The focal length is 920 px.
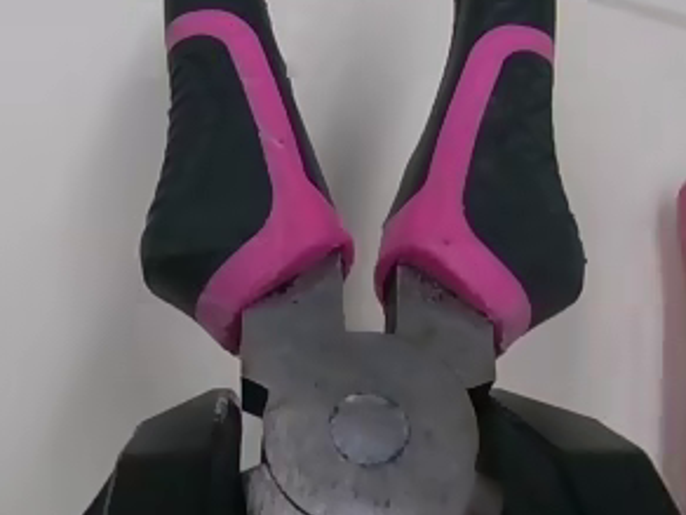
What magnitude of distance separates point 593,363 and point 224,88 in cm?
9.4

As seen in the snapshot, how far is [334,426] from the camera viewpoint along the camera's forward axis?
85 mm

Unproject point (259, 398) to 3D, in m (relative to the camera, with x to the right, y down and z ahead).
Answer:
(-0.008, 0.014, 0.089)

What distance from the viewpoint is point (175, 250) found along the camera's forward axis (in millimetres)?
98

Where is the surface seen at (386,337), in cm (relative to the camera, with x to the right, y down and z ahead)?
(0.4, 0.8, 9.1)

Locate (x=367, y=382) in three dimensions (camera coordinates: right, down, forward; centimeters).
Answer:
(0.2, 1.2, 8.7)

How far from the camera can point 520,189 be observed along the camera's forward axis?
0.100 m

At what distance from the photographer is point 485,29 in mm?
113

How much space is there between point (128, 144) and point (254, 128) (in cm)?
8.6

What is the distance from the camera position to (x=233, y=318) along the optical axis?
0.095 metres

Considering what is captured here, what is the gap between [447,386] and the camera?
8.8 cm

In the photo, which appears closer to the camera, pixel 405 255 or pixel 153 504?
pixel 153 504

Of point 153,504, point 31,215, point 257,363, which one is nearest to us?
point 153,504

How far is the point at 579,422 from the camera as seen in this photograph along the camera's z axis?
0.284 ft

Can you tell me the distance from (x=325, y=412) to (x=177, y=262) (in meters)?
0.025

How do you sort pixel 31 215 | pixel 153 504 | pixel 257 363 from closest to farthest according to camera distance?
1. pixel 153 504
2. pixel 257 363
3. pixel 31 215

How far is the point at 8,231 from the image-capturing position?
16.4 cm

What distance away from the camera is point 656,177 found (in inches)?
7.87

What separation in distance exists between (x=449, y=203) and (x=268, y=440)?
3.2cm

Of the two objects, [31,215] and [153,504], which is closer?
[153,504]

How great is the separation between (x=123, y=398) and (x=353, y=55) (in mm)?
97

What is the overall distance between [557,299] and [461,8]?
0.135ft

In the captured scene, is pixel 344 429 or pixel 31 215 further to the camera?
pixel 31 215
